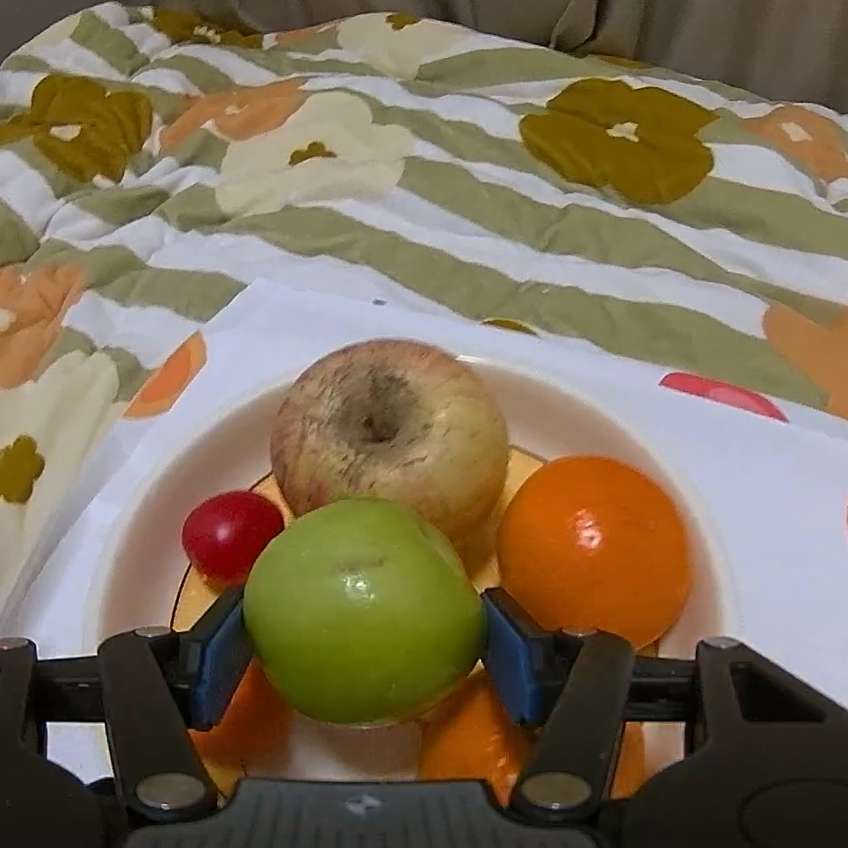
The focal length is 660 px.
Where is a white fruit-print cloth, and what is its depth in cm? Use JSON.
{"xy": [790, 468], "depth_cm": 23.6}
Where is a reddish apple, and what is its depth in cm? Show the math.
Location: (390, 433)
Edge pixels: (280, 403), (505, 476)
Size in the image = √((505 - 280)² + (476 - 403)²) = 237 px
Physical size ≈ 7.1 cm
Depth = focal length × physical size / size in the image = 660 × 7.1 / 237 = 19.8 cm
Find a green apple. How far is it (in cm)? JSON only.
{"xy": [364, 609], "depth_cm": 11.3}
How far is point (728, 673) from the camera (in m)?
0.078
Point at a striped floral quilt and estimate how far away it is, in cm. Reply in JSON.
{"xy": [438, 170], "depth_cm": 70.4}
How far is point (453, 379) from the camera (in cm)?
19.2
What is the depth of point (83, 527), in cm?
24.6
